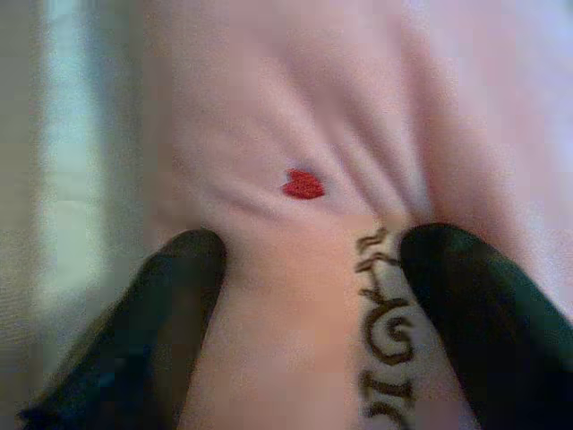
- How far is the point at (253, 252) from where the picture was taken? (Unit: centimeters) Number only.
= 9.6
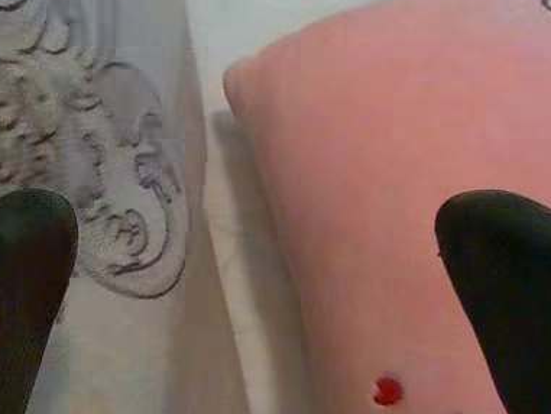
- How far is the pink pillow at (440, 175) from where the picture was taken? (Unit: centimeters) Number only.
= 21.3
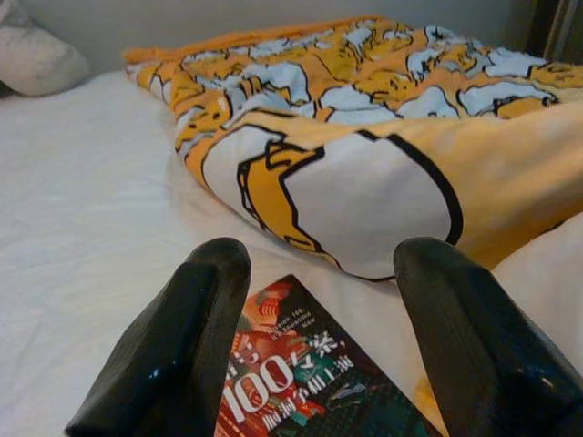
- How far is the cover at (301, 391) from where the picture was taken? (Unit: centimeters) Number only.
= 21.9
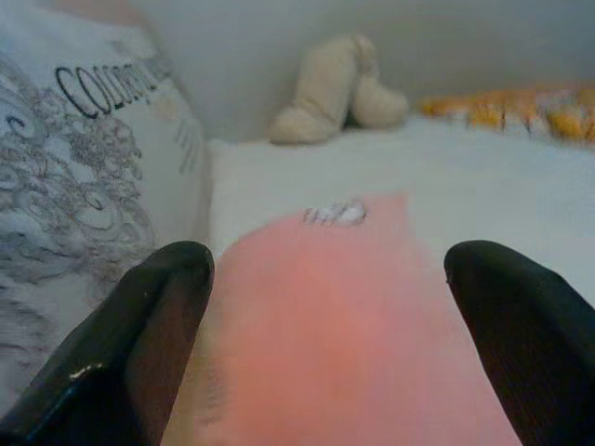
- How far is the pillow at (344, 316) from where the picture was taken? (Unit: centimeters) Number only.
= 29.9
